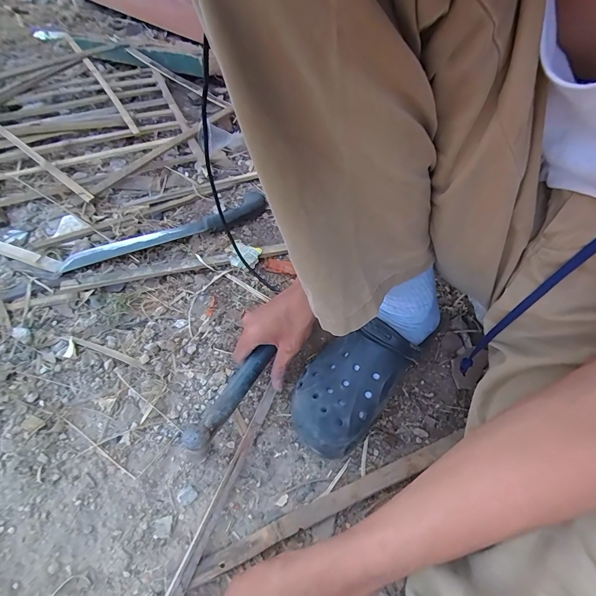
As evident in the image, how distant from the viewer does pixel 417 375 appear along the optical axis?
0.469m

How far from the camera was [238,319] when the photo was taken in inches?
20.63

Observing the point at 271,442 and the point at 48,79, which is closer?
the point at 271,442

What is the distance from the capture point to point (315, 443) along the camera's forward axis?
36.3cm

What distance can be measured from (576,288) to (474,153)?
0.167 meters

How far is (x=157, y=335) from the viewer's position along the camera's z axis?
50.3cm

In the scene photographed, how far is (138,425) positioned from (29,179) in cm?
63.9

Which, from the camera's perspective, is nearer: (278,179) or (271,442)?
(278,179)

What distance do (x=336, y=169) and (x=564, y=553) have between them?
0.978 feet

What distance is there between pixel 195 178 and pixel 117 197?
177 millimetres

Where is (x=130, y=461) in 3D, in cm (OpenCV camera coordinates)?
(-20.2, 19.8, 39.5)

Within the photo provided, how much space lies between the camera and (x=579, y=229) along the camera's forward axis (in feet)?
0.868

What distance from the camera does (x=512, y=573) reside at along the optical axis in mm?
230

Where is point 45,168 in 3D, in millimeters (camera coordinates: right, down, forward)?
(-548, -282, 710)

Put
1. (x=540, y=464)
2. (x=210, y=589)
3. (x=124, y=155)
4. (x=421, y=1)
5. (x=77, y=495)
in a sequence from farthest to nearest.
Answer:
(x=124, y=155) → (x=77, y=495) → (x=210, y=589) → (x=540, y=464) → (x=421, y=1)

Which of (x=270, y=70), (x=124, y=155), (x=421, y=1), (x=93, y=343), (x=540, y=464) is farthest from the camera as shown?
(x=124, y=155)

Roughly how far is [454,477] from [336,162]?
0.249m

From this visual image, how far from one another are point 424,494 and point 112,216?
70.3 centimetres

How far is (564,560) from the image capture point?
8.52 inches

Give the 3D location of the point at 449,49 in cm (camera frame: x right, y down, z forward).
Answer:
(7.5, -12.2, 16.1)

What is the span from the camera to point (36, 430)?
397 millimetres

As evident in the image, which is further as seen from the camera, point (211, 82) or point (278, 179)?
point (211, 82)

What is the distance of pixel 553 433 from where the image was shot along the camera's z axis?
23.1 centimetres
